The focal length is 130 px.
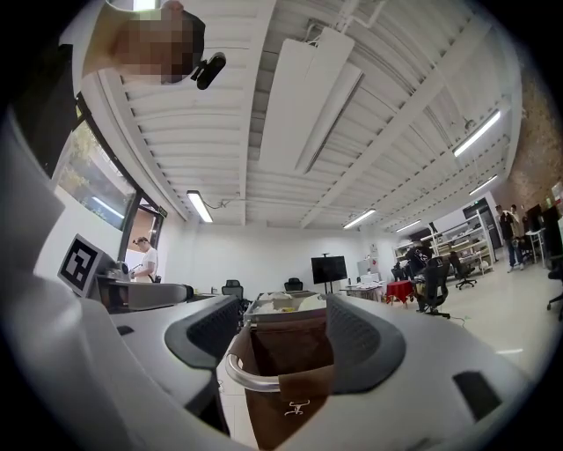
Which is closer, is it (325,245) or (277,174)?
(277,174)

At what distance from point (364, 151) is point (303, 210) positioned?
211.7 cm

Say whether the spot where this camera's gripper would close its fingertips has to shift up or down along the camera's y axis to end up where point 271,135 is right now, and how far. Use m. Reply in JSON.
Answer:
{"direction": "up", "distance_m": 1.032}

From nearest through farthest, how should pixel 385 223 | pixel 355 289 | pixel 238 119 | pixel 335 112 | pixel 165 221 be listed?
pixel 335 112 → pixel 238 119 → pixel 165 221 → pixel 355 289 → pixel 385 223

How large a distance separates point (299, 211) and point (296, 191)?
0.983 meters

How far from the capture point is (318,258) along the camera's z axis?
3.695 metres

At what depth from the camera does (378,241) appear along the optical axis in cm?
467.2

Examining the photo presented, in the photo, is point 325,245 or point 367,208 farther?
point 325,245

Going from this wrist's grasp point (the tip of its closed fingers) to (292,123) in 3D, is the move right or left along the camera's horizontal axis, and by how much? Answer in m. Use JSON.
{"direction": "right", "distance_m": 0.114}

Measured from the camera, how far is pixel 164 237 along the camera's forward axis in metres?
2.446

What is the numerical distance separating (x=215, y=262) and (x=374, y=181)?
435.1 cm

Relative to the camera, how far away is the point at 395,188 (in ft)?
9.033

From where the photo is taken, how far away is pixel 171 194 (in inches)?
90.18

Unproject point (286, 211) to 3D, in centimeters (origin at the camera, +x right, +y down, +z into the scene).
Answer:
(12.1, -40.1, 362.7)

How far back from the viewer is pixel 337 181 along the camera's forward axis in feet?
8.211

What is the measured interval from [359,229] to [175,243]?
6.308m

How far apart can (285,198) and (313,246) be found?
2.033 meters

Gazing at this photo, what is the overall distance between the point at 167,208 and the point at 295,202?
3.002 metres

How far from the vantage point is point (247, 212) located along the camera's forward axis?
345.8cm

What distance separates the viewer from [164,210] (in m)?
2.231

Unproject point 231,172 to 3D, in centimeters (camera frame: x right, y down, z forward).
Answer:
(-86.4, -93.5, 212.0)

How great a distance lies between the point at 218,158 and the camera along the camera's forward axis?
71.89 inches

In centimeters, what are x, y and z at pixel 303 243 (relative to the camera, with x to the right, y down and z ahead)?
(70.3, 54.7, 419.4)

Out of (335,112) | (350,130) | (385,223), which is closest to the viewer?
(335,112)

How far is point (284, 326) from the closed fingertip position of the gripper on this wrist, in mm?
390

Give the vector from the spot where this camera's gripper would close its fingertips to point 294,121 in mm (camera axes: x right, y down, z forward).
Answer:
(130, -1100, 1023)

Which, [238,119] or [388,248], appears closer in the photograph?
[238,119]
